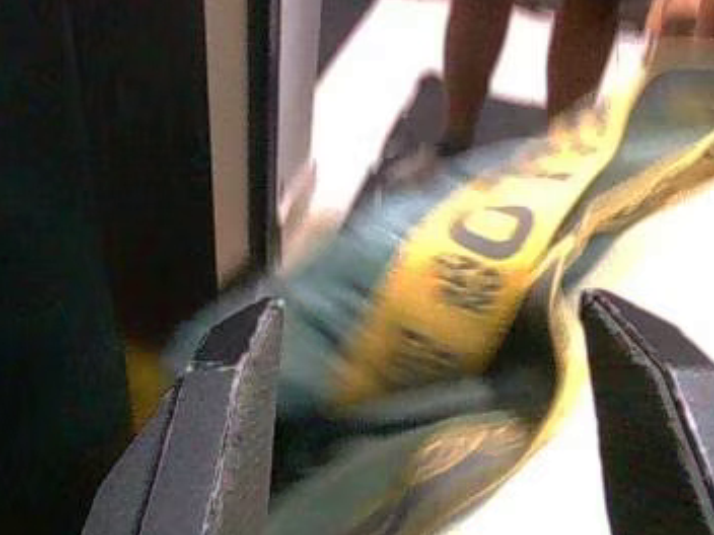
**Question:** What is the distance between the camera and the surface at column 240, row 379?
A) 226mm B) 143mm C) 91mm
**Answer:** C

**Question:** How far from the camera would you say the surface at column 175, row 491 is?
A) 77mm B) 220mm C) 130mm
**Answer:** A

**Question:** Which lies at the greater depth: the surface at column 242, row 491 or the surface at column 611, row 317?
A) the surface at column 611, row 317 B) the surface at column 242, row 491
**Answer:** A

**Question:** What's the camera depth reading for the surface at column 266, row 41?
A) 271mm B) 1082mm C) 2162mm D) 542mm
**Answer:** B

